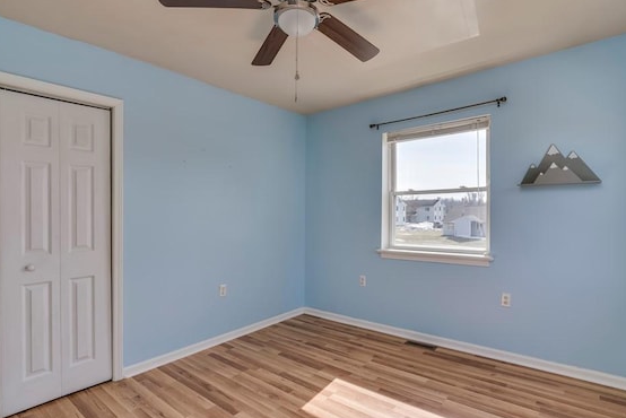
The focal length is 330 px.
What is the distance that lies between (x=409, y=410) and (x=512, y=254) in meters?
1.55

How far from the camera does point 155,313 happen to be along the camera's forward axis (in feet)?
9.49

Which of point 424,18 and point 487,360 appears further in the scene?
point 487,360

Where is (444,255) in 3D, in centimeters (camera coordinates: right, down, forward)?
(125, 45, 309)

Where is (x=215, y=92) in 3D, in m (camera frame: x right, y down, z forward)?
(-0.94, -1.14, 3.37)

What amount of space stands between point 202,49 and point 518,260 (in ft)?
9.99

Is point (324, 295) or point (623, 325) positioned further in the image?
point (324, 295)

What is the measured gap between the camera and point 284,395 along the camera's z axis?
7.66 ft

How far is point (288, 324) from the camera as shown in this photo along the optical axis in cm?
383

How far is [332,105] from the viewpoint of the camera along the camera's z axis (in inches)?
156

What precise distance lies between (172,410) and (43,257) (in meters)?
1.37

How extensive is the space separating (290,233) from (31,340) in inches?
99.3

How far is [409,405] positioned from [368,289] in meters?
1.58

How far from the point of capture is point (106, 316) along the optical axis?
2652 millimetres

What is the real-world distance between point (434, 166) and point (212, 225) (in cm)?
228

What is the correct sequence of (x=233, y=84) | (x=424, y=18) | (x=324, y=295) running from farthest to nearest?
1. (x=324, y=295)
2. (x=233, y=84)
3. (x=424, y=18)

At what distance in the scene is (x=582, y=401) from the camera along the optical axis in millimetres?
2100

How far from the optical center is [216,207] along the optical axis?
133 inches

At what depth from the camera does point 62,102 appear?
2.51m

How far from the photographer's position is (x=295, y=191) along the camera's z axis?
4.24m

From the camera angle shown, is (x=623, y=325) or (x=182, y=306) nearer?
(x=623, y=325)

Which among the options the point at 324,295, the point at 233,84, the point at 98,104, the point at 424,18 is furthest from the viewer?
the point at 324,295

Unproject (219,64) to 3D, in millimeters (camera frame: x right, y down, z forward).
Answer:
(-773, -1203, 2900)
